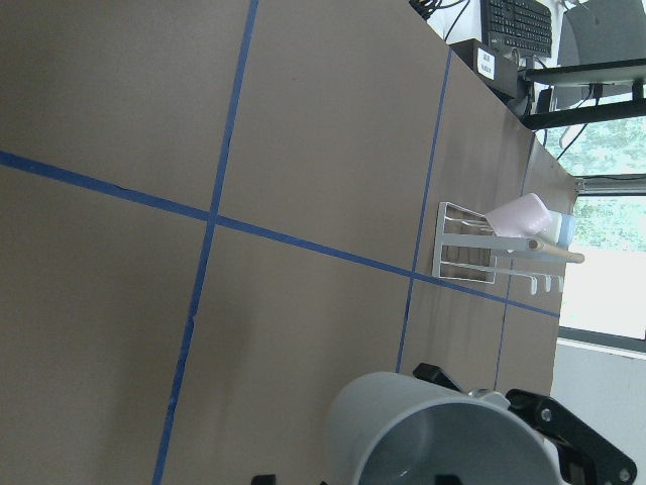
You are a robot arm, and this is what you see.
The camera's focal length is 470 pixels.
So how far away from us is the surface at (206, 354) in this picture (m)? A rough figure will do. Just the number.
0.49

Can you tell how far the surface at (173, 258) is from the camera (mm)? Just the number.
455

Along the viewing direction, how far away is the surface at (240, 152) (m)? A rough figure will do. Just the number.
0.51

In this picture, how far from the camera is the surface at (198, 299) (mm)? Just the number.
478

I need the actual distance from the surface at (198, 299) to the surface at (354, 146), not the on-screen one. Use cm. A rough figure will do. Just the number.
30

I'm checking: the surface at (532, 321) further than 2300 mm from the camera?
No.

